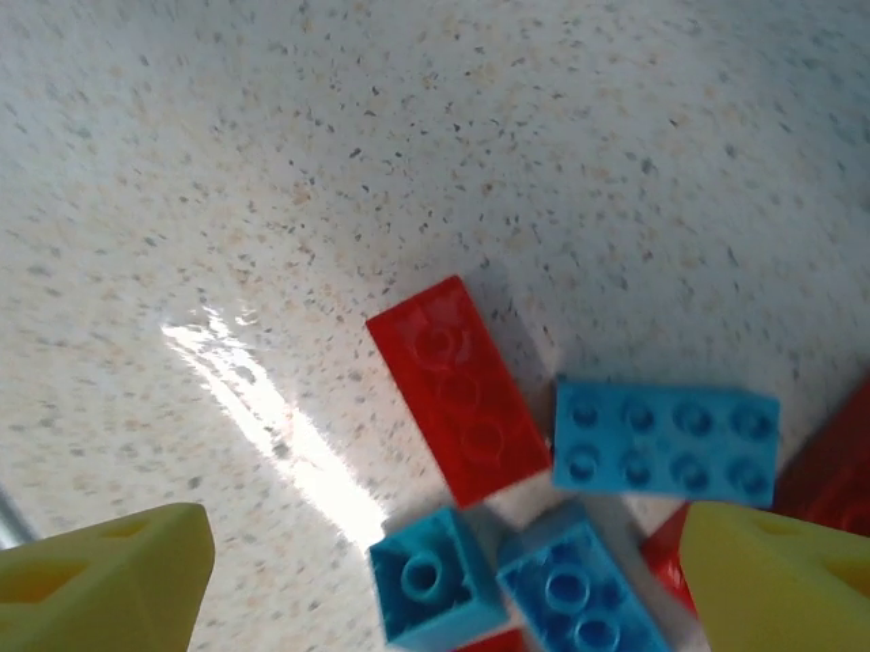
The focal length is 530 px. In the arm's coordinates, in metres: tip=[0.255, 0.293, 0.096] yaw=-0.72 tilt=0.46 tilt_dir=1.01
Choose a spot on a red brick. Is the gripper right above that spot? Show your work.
Red brick: pixel (460, 393)
Where the gripper would land: (461, 445)
Offset right in the picture ≈ 0.000 m
Offset up in the picture ≈ 0.016 m
Picture right, in the arm's axes = (cos(yaw), sin(yaw)) = (cos(-0.72), sin(-0.72)) = (0.752, -0.659)
Picture up, in the arm's axes = (-sin(yaw), cos(yaw)) = (0.659, 0.752)
Move = offset right × picture right + offset up × picture up = 0.000 × (0.752, -0.659) + 0.016 × (0.659, 0.752) = (0.011, 0.012) m
Goal = tip + move = (0.255, 0.293) + (0.011, 0.012) = (0.266, 0.305) m
Length of the move = √(0.011² + 0.012²) = 0.016 m
Lined up (within 0.02 m)? 0.016 < 0.02, so yes
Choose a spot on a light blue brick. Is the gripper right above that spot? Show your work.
Light blue brick: pixel (666, 440)
Where the gripper would land: (461, 445)
Offset right in the picture ≈ 0.059 m
Offset up in the picture ≈ 0.001 m
Picture right, in the arm's axes = (cos(yaw), sin(yaw)) = (cos(-0.72), sin(-0.72)) = (0.752, -0.659)
Picture up, in the arm's axes = (-sin(yaw), cos(yaw)) = (0.659, 0.752)
Move = offset right × picture right + offset up × picture up = 0.059 × (0.752, -0.659) + 0.001 × (0.659, 0.752) = (0.045, -0.038) m
Goal = tip + move = (0.255, 0.293) + (0.045, -0.038) = (0.300, 0.255) m
Length of the move = √(0.045² + (-0.038)²) = 0.059 m
Lined up (within 0.02 m)? 0.059 ≥ 0.02, so no
